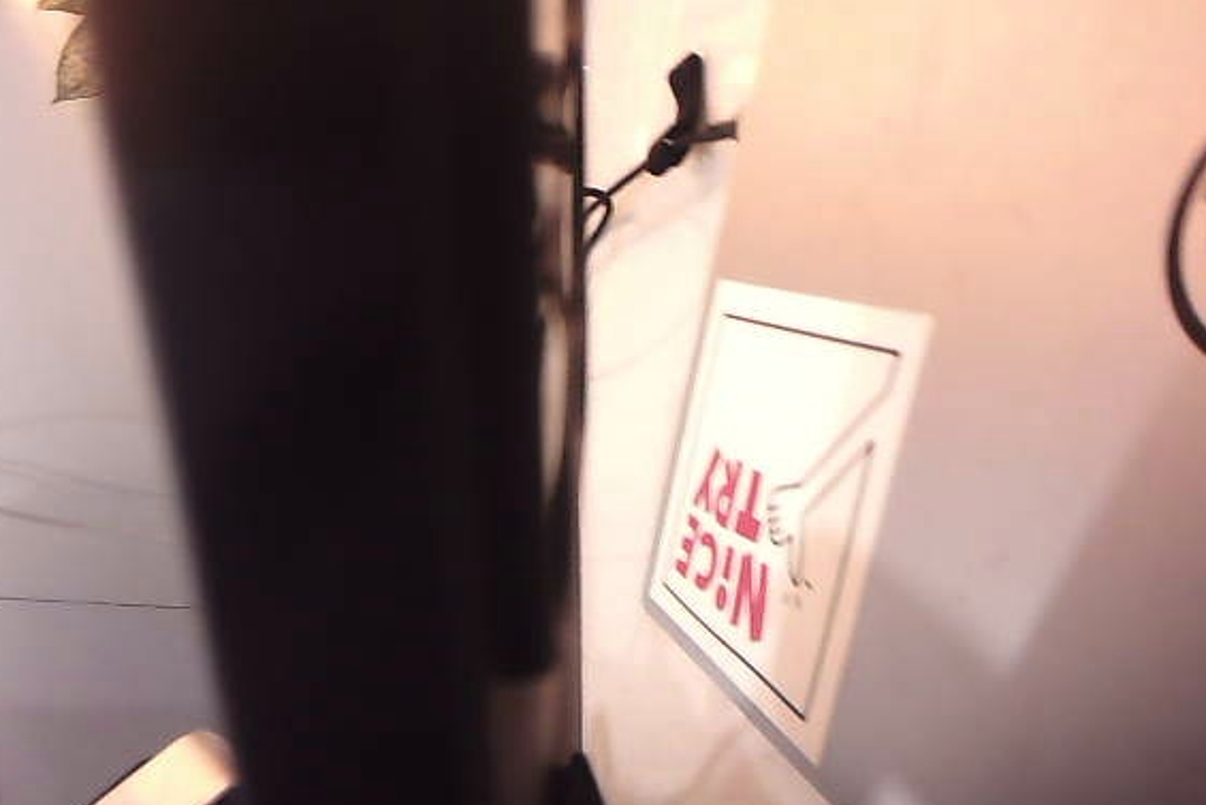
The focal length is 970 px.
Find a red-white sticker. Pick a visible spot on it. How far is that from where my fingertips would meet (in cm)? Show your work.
Where the fingertips would meet: pixel (521, 799), depth ~ 9.6 cm
Red-white sticker: pixel (782, 522), depth ~ 21.6 cm
Ahead = object depth - fingertip depth = 21.6 - 9.6 = 12.0 cm
Right of the fingertips ~ 4.7 cm
Down from the fingertips ~ -1.5 cm
Distance = sqrt(ahead**2 + right**2 + down**2) = sqrt(12.0**2 + 4.7**2 + (-1.5)**2) = 13.0 cm
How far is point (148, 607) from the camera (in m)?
1.038
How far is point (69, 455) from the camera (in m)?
0.996
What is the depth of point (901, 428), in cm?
18.1
